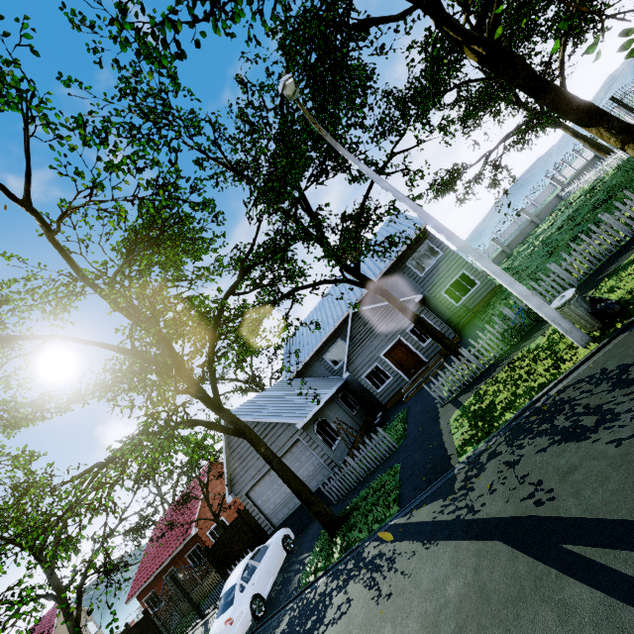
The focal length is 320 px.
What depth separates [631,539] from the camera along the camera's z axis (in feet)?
11.6

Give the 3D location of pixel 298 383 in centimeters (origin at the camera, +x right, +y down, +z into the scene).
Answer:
(-133, 484, 2292)

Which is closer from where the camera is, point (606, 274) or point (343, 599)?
point (343, 599)

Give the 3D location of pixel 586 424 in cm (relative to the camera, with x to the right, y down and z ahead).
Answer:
(465, 185, 546)

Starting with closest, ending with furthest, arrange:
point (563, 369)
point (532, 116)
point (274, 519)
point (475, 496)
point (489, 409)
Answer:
point (475, 496) < point (563, 369) < point (489, 409) < point (532, 116) < point (274, 519)

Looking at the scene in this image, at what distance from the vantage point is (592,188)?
20312mm

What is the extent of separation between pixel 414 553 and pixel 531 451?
3200mm

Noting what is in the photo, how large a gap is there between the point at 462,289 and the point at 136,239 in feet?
60.1

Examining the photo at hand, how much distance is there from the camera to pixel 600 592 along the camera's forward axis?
3398mm

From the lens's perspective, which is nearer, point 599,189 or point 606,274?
point 606,274

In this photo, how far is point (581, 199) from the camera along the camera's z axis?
20.5 metres

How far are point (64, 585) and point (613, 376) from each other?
26.9 meters

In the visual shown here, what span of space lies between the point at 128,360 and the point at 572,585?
1531cm

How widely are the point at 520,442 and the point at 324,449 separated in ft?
35.7

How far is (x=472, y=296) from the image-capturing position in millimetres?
20281

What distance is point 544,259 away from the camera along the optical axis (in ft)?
53.9

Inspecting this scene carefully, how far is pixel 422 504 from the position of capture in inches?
314

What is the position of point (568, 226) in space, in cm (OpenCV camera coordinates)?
(1433, -517, 1809)

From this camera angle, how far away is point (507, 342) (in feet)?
36.6

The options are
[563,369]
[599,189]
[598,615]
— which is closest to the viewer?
[598,615]

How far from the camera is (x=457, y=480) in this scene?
748 centimetres

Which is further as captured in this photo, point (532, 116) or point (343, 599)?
point (532, 116)

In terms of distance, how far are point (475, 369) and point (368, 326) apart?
28.2 feet
